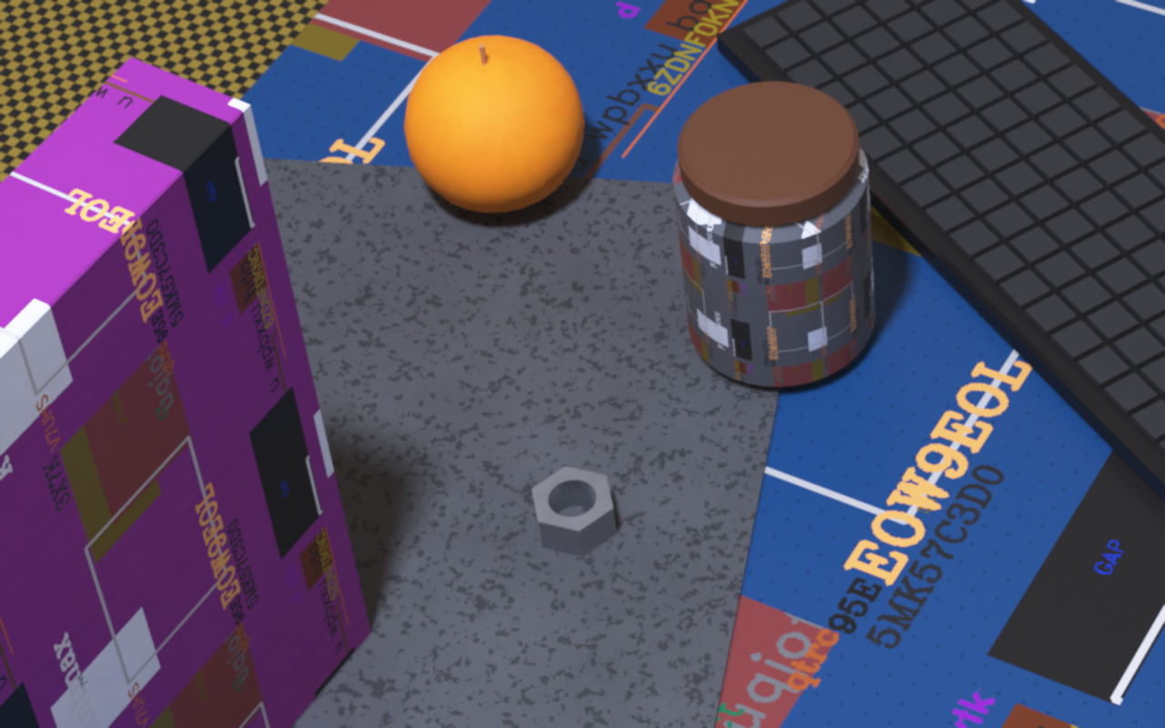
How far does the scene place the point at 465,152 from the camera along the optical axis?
1511 millimetres

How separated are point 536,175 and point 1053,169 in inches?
9.21

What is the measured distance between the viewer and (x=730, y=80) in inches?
63.43

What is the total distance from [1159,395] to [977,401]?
0.079 meters

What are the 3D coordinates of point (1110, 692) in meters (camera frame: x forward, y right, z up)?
(1.346, 0.211, -0.131)

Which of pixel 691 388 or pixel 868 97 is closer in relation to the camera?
pixel 691 388

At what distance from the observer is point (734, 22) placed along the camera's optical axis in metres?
1.639

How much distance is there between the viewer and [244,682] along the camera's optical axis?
132.4 cm

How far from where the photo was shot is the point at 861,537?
1412mm

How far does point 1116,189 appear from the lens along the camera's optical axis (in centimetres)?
151.3

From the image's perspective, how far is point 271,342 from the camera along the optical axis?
1.250 metres

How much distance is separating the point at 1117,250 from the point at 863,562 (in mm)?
197

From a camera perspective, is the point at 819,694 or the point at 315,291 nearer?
the point at 819,694

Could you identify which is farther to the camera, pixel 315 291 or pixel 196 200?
pixel 315 291

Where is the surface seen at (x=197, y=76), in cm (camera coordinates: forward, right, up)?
(277.7, -31.7, 23.7)

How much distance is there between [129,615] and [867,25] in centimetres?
53.9

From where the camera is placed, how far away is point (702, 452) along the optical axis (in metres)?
1.450

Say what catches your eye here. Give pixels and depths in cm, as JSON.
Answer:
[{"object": "nut", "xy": [572, 494], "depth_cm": 143.1}]
